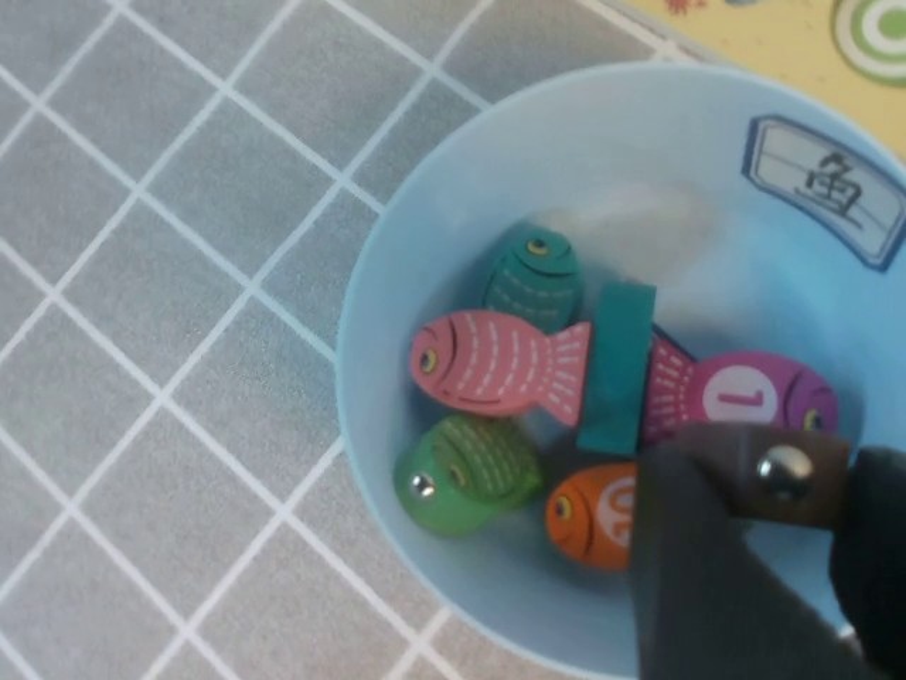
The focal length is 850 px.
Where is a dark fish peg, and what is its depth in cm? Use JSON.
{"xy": [772, 473], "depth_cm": 11.7}
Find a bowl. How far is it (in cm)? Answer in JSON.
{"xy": [705, 183], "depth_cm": 19.9}
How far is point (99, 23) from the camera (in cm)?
26.8
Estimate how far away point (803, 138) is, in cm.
17.3
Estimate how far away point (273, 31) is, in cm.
25.1
